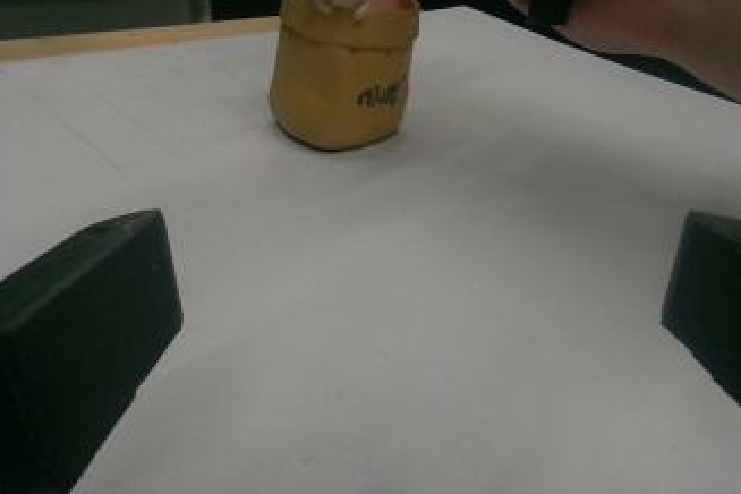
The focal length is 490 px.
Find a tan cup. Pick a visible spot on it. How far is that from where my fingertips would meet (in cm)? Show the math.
Where the fingertips would meet: pixel (418, 237), depth ≈ 10.8 cm
Tan cup: pixel (343, 64), depth ≈ 25.7 cm
Ahead = object depth − fingertip depth = 25.7 − 10.8 = 14.9 cm
Right of the fingertips ≈ -3.3 cm
Down from the fingertips ≈ -9.7 cm
Total distance = √(ahead² + right² + down²) = √(14.9² + (-3.3)² + (-9.7)²) = 18.1 cm
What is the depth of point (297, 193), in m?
0.249
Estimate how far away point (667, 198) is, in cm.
31.4
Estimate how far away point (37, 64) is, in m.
0.318
